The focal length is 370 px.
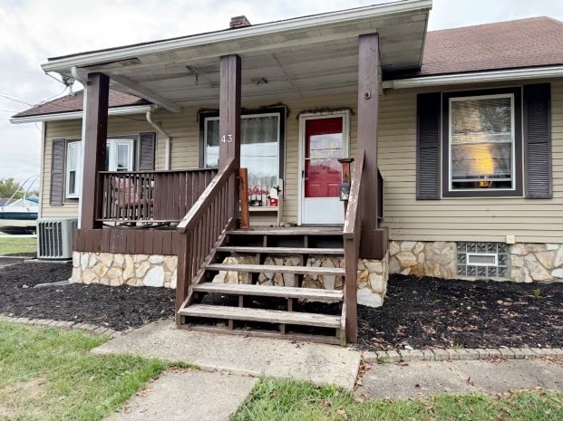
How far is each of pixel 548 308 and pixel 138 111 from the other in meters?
6.88

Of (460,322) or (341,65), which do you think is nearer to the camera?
(460,322)

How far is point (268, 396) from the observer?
2068 mm

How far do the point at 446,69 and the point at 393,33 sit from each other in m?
1.48

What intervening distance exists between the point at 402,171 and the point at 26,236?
17178 mm

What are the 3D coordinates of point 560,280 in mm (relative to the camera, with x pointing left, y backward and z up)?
(-3734, -4895, -933)

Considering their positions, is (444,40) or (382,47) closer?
(382,47)

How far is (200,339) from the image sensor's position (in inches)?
116

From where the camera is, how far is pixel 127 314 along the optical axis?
364 cm

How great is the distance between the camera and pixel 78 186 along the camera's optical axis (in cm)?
742

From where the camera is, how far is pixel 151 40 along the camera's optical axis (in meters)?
4.54

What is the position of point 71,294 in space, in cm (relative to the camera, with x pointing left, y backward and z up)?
(252, -439, -101)

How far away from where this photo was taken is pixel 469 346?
282 cm

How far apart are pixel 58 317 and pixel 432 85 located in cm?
539

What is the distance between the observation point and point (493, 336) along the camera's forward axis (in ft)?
9.95

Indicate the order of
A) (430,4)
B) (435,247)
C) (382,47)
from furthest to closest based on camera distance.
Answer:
(435,247), (382,47), (430,4)

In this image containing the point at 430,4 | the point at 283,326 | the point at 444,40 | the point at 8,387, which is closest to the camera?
the point at 8,387

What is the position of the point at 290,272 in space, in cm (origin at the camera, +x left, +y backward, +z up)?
(-8, -342, -58)

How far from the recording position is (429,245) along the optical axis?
17.7 feet

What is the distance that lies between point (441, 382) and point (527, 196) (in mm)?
3857

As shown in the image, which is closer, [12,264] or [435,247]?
[435,247]

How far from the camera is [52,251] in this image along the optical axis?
275 inches

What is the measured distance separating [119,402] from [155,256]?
2.86 metres
